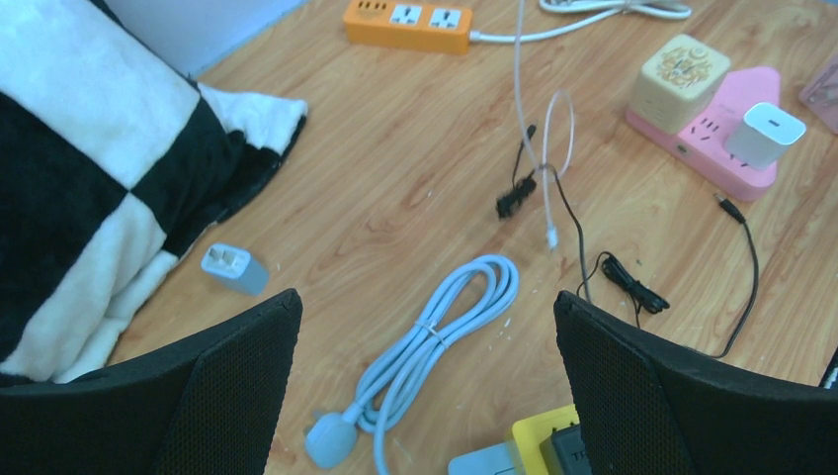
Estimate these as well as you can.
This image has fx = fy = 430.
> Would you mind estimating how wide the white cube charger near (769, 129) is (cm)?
Somewhere near 4.1 centimetres.
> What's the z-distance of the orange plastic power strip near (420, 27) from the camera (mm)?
I'd say 509 millimetres.
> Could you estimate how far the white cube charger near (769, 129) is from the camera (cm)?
Close to 34.9 centimetres.
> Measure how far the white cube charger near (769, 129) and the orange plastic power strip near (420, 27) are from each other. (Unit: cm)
~37.1 centimetres
